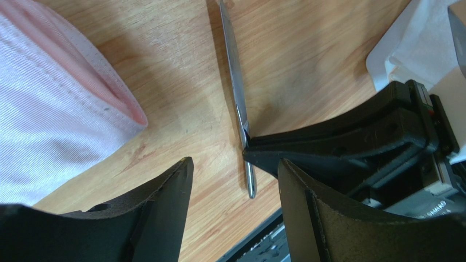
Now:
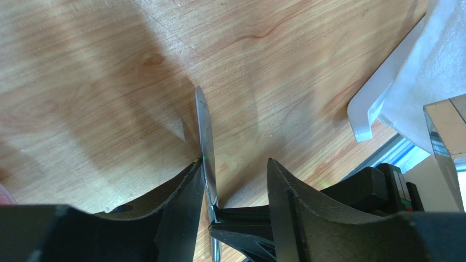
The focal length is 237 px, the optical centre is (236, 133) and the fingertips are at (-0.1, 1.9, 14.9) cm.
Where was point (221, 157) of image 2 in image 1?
[266, 97]
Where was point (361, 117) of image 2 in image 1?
[379, 67]
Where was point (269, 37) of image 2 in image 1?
out of view
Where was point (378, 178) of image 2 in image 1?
[402, 87]
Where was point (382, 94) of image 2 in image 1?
[395, 44]
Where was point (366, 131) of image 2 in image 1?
[384, 78]
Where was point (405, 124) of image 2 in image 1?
[415, 64]
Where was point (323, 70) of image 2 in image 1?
[345, 24]
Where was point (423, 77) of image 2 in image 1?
[431, 22]
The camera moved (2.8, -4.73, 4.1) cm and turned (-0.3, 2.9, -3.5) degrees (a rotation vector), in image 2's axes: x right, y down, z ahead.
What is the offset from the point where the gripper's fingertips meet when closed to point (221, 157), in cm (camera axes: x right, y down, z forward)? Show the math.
Same point in image 1: (266, 97)
Lens distortion: small
With the camera's turn undone = (266, 97) rotated by (0.3, -2.9, 3.5) degrees = (256, 97)
Parallax in y = 97 − 157 = -60 px
Pixels from centre = 97 − 133 = -36 px
Depth = (focal length × move down − pixels from centre × move ahead) ÷ parallax = (237 × (-4.73) − (-36) × 4.1) ÷ (-60) = (-1121.01 − (-147.6)) ÷ (-60) = -973.41 ÷ (-60) = 16.2 cm
Right of the camera = (x − centre x) × depth ÷ focal length = (221 − 236) × 16.2 ÷ 237 = -1.0 cm
Down from the camera = (y − centre y) × depth ÷ focal length = (157 − 133) × 16.2 ÷ 237 = 1.6 cm
From the fingertips = (right, down, depth) − fingertips = (-1.0, 1.6, 16.2) − (-0.1, 1.9, 14.9) = (-0.9, -0.3, 1.3) cm
Between the fingers? maybe
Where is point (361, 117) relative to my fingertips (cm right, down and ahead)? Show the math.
Same point in image 1: (379, 67)
Lens distortion: small
With the camera's turn undone = (379, 67) rotated by (0.3, -2.9, 3.5) degrees = (367, 76)
Parallax in y = 76 − 117 = -41 px
Pixels from centre = 76 − 133 = -57 px
Depth = (focal length × move down − pixels from centre × move ahead) ÷ parallax = (237 × (-4.73) − (-57) × 4.1) ÷ (-41) = (-1121.01 − (-233.7)) ÷ (-41) = -887.31 ÷ (-41) = 21.6 cm
Right of the camera = (x − centre x) × depth ÷ focal length = (361 − 236) × 21.6 ÷ 237 = 11.4 cm
Down from the camera = (y − centre y) × depth ÷ focal length = (117 − 133) × 21.6 ÷ 237 = -1.5 cm
From the fingertips = (right, down, depth) − fingertips = (11.4, -1.5, 21.6) − (-0.1, 1.9, 14.9) = (11.5, -3.4, 6.7) cm
Between the fingers? no
